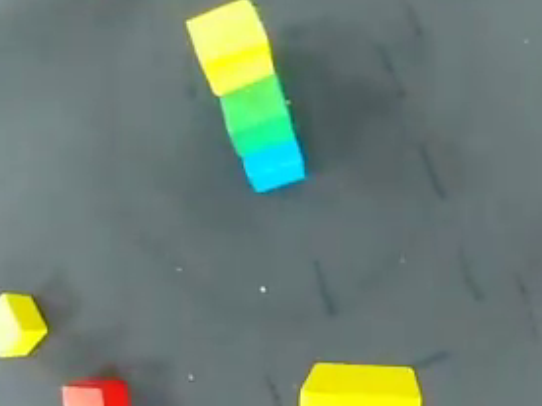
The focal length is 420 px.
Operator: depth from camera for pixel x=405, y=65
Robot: approximately 26.2 cm
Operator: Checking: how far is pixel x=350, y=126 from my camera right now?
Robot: approximately 25.4 cm
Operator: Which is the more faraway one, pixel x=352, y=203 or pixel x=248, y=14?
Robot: pixel x=352, y=203
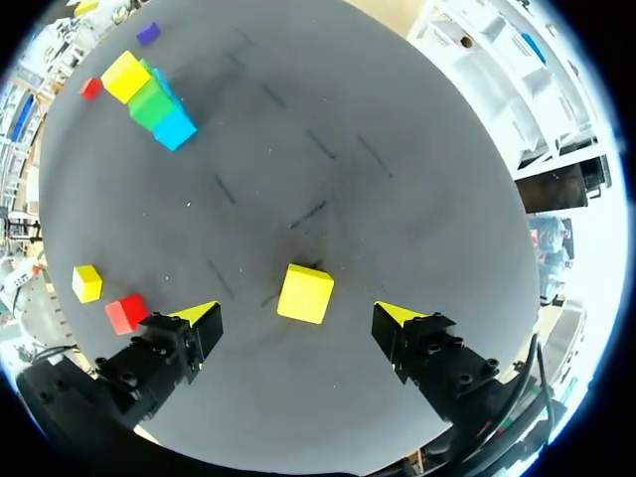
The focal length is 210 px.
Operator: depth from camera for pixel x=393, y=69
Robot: approximately 16.6 cm
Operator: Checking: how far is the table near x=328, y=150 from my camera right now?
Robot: approximately 16.2 cm
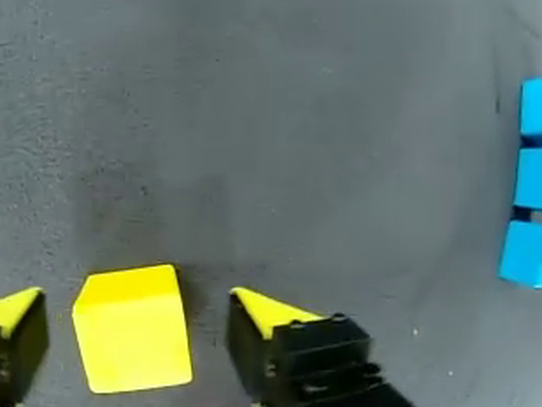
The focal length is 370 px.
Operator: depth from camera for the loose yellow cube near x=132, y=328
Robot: approximately 9.0 cm
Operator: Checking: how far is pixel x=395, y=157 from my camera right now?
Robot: approximately 14.5 cm
